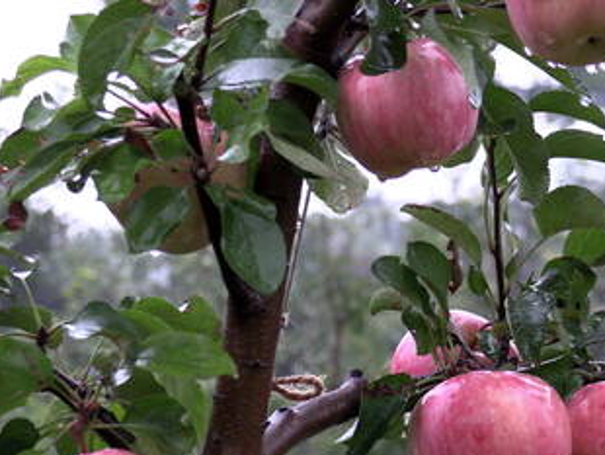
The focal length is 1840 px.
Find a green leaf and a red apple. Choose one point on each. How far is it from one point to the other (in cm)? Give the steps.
Green leaf: at (520, 141), depth ≈ 97.1 cm
Red apple: at (488, 444), depth ≈ 91.3 cm
Gap in the image plane ≈ 15.6 cm
Depth gap = 97.1 - 91.3 = 5.8 cm
Total distance = √(gap in the image plane² + depth gap²) = √(15.6² + 5.8²) = 16.6 cm
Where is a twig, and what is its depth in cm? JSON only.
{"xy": [496, 231], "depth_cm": 101.1}
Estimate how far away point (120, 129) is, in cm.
89.8
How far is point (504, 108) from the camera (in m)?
0.957
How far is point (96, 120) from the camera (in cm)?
88.8
